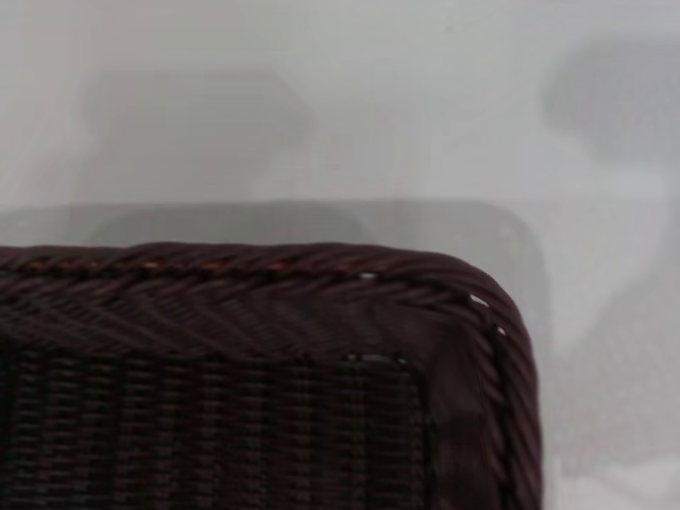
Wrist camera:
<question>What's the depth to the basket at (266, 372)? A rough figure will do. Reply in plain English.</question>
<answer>About 11 in from the camera.</answer>
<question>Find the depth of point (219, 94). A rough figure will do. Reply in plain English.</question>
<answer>The depth is 12 in.</answer>
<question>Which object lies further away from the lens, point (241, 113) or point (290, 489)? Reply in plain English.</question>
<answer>Point (241, 113).</answer>
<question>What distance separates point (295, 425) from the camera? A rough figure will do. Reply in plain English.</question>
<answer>It's 11 in away.</answer>
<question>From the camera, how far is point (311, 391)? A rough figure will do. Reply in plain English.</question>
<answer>About 11 in.</answer>
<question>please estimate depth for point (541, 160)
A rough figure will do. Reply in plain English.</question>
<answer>Approximately 11 in.</answer>
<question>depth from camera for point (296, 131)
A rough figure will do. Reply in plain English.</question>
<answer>Around 12 in.</answer>
